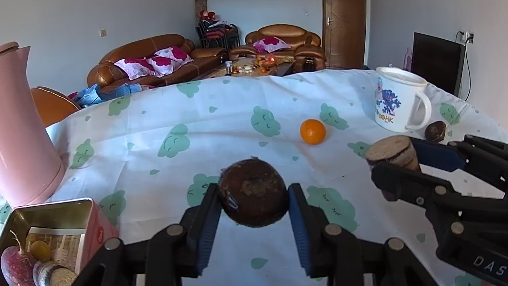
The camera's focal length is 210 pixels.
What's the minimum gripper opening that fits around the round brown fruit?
1.4 inches
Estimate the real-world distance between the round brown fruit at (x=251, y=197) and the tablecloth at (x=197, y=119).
10.1 inches
